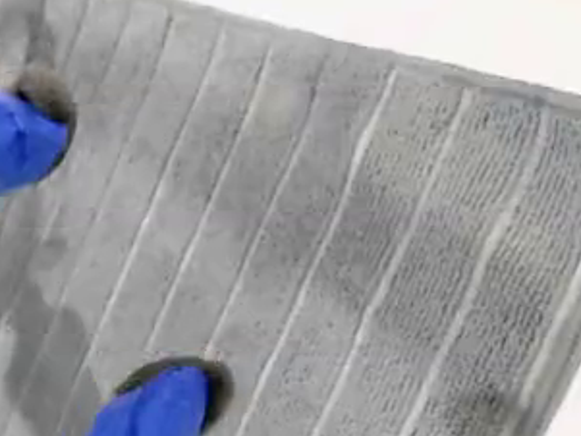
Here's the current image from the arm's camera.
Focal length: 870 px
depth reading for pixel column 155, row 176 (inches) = 12
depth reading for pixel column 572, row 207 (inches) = 8
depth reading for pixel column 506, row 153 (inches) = 9
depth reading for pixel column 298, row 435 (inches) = 10
